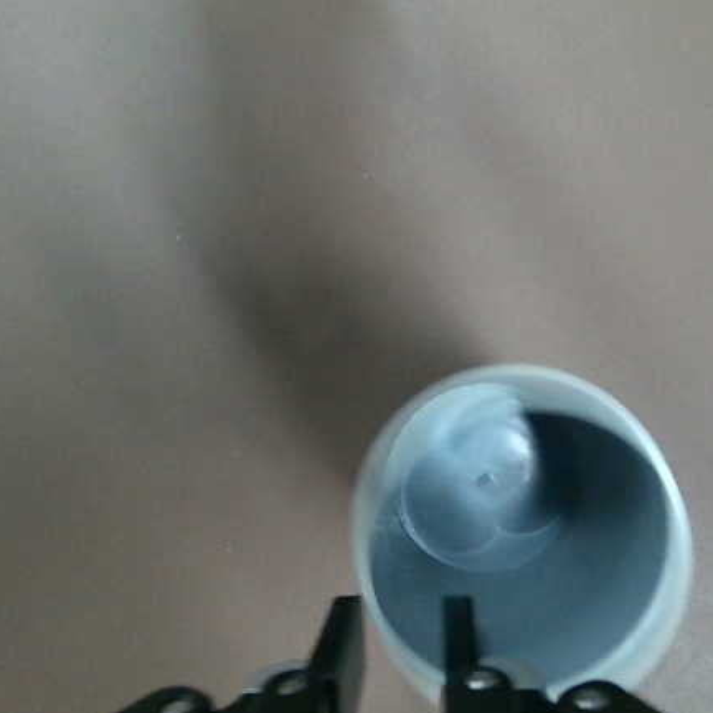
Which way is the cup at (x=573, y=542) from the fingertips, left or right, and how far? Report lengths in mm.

56 millimeters right

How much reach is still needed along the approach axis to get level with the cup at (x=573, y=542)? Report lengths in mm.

59 millimeters

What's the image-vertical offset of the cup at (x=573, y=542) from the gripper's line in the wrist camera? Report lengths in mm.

2 millimeters up

